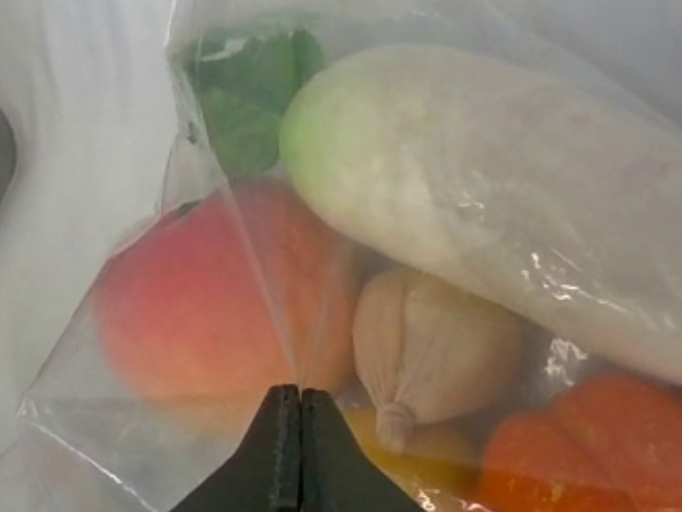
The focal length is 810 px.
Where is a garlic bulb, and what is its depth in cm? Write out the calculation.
Position in the image: (437, 345)
Edges: (351, 337), (514, 403)
Apparent span = sqrt((514 - 351)^2 + (403 - 337)^2) = 176 px
Physical span: about 4.2 cm
Distance = focal length * physical span / apparent span = 810 * 4.2 / 176 = 19.3 cm
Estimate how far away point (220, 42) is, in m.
0.27
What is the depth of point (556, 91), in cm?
19.4
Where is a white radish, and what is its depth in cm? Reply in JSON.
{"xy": [550, 209], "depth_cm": 18.0}
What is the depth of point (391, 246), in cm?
19.9
